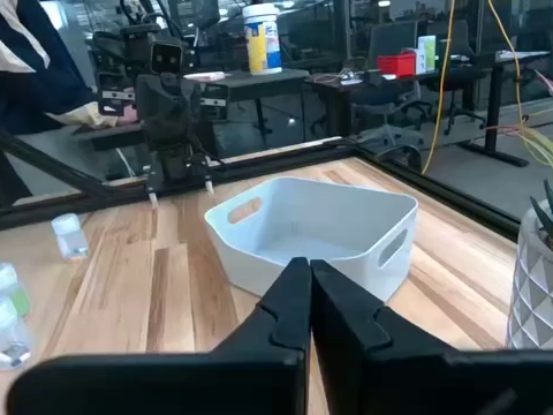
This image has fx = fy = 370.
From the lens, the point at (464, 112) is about 357.2cm away.
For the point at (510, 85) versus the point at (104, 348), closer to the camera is the point at (104, 348).
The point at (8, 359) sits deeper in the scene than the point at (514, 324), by 11.8cm.
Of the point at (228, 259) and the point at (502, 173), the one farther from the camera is the point at (502, 173).
